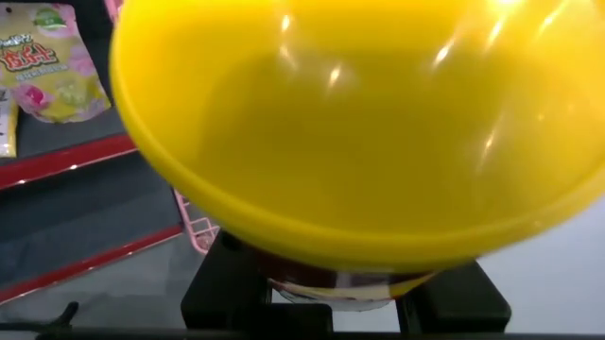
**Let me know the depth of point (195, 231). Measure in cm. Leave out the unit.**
93.1

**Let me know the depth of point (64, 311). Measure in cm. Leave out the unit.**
90.1

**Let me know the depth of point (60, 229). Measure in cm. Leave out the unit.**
87.8

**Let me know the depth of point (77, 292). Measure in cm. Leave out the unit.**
92.5

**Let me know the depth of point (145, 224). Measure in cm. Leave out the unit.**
91.8

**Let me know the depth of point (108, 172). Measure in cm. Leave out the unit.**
98.1

